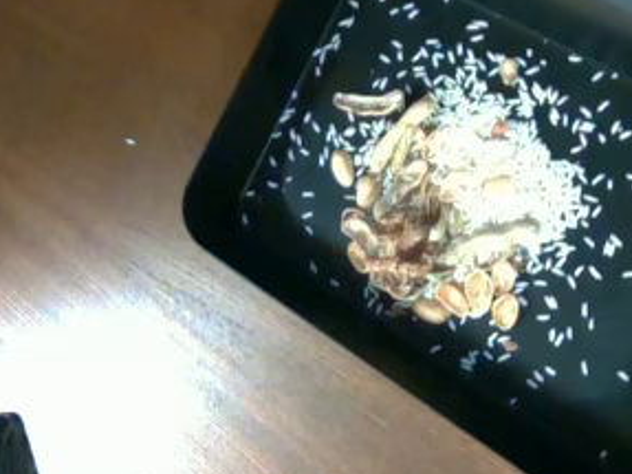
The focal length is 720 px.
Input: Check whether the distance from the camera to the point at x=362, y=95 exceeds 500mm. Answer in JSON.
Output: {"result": false}
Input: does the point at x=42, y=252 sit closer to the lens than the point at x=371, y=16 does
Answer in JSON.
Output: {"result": false}
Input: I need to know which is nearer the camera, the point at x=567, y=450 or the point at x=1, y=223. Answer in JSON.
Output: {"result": "point at x=567, y=450"}
